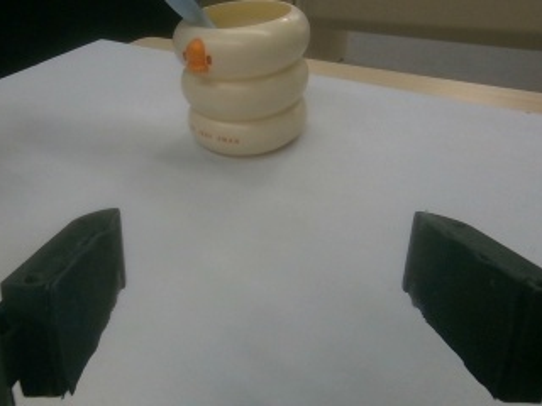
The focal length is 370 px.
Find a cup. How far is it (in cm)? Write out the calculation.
Location: (244, 82)
Edge pixels: (182, 77), (307, 77)
Size in the image = 307 - 182 = 125 px
Physical size ≈ 9.7 cm
Distance from the camera = focal length · physical size / size in the image = 370 · 9.7 / 125 = 28.7 cm
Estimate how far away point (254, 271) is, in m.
0.22
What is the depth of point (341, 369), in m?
0.17
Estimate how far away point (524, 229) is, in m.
0.22
